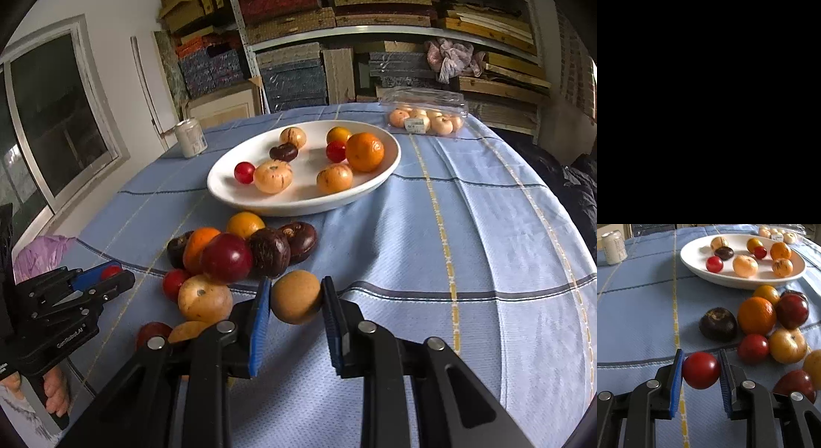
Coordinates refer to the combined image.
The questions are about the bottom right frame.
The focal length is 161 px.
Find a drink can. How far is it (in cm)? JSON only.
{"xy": [614, 246], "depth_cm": 36.0}
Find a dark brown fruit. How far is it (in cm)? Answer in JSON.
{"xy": [718, 324], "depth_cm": 18.0}
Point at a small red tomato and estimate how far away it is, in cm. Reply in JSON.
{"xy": [701, 370], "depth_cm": 10.1}
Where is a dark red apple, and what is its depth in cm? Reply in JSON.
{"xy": [792, 311], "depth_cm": 15.0}
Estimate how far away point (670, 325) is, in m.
0.21
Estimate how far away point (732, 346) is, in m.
0.18
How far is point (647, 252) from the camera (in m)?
0.43
